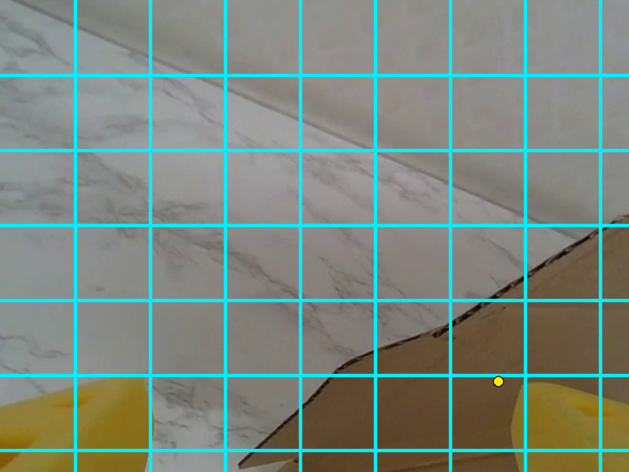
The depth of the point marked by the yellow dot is 222mm.
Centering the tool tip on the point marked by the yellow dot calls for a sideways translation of 72mm right.
